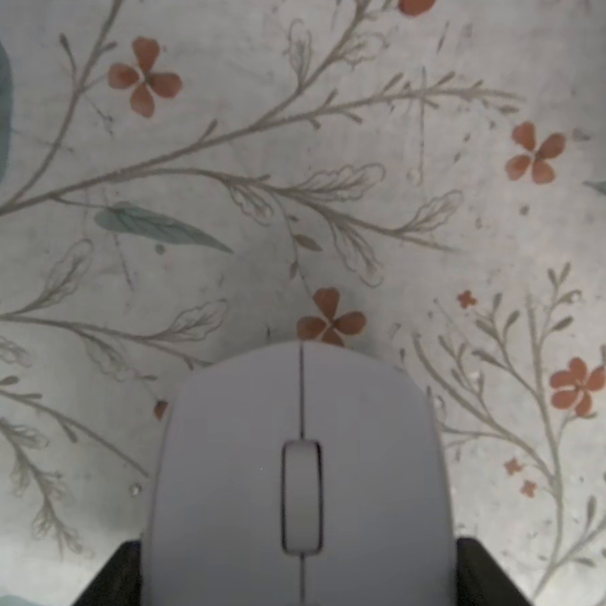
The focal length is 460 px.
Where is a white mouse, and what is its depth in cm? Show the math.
Position in the image: (300, 551)
Opposite edges: (148, 527), (451, 527)
Span in pixels = 451 - 148 = 303 px
Physical span ≈ 5.3 cm
Distance from the camera = focal length * physical span / span in pixels = 460 * 5.3 / 303 = 8.0 cm
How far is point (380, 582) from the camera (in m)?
0.076
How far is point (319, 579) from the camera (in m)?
0.076
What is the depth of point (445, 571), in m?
0.078
